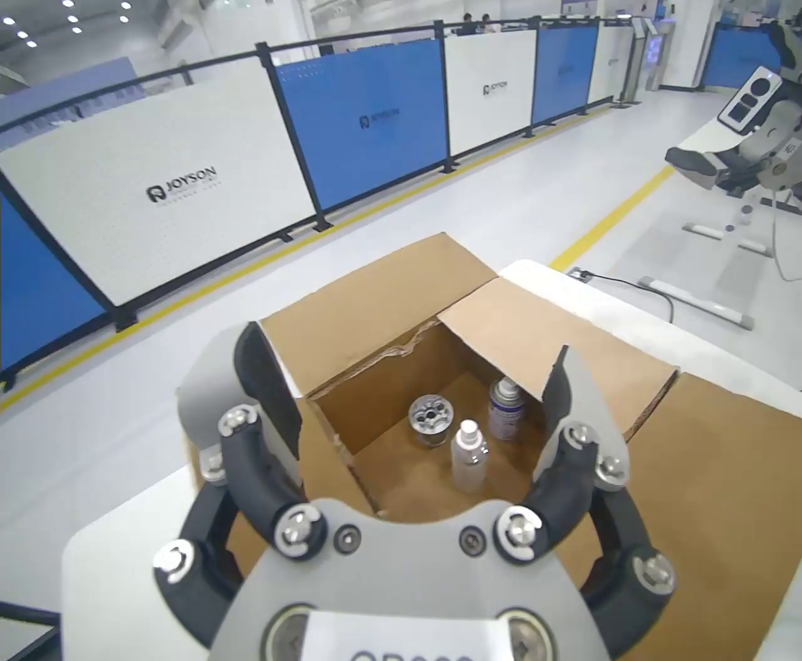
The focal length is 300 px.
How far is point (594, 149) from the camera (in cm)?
288.0
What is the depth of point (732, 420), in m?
0.23
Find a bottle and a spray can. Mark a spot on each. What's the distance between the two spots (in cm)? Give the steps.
Bottle: at (468, 446), depth ~ 30.8 cm
Spray can: at (505, 414), depth ~ 35.5 cm
Difference across the image ~ 5.6 cm
Depth difference = 35.5 - 30.8 = 4.7 cm
Distance = sqrt(difference across the image**2 + depth difference**2) = sqrt(5.6**2 + 4.7**2) = 7.3 cm
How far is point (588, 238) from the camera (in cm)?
180.0
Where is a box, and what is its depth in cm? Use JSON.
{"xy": [424, 320], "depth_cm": 38.0}
